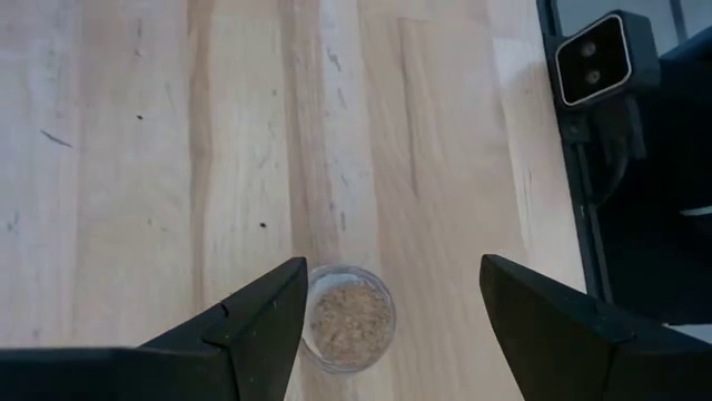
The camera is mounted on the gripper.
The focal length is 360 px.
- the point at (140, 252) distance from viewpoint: 16.2 cm.
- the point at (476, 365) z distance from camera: 19.9 cm.
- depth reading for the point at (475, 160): 22.2 cm.
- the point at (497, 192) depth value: 22.2 cm.
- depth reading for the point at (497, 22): 24.6 cm.
